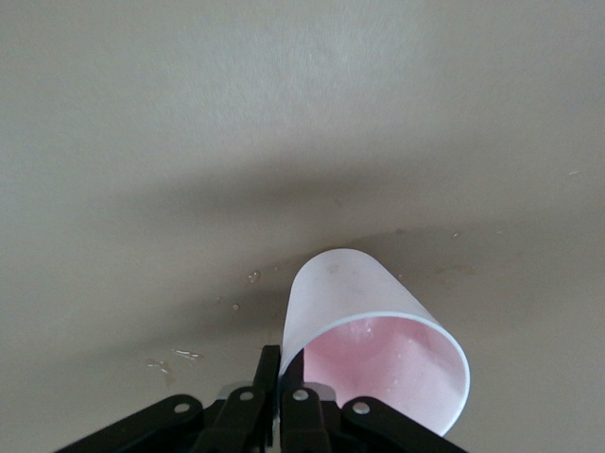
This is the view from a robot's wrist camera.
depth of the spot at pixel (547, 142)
Close to 0.210 meters.
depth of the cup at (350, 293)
Close to 0.152 meters.
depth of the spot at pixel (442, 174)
Close to 0.213 meters.
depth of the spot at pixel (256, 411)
Close to 0.110 meters.
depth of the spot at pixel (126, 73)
Close to 0.190 meters.
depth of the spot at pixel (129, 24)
Close to 0.184 meters.
